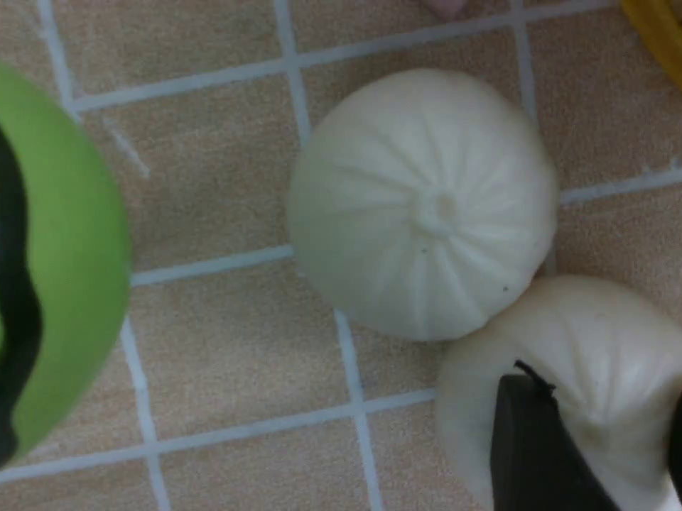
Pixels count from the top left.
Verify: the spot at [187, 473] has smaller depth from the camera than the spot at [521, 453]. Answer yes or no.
No.

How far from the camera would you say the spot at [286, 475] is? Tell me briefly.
151 millimetres, roughly.

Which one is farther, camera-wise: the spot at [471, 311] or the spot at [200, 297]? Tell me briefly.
the spot at [200, 297]

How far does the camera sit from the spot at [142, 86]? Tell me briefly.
140 millimetres.

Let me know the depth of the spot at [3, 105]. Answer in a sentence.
The depth is 93 millimetres.

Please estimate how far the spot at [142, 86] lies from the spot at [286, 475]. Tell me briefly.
About 94 millimetres.

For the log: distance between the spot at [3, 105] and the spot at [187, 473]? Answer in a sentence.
I get 94 millimetres.

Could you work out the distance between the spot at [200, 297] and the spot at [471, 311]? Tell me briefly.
Close to 64 millimetres.

